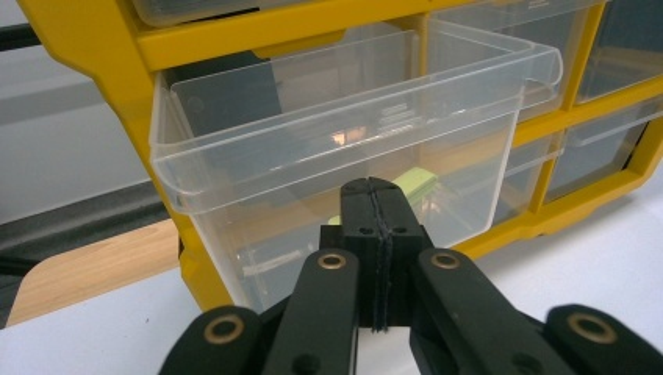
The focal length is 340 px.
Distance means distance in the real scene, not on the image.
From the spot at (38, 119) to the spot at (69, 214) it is 15.3 in.
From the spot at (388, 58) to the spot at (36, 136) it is 54.1 in.
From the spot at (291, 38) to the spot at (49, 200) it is 61.3 in.
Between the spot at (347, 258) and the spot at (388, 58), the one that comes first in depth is the spot at (347, 258).
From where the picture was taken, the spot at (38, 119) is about 42.5 in away.
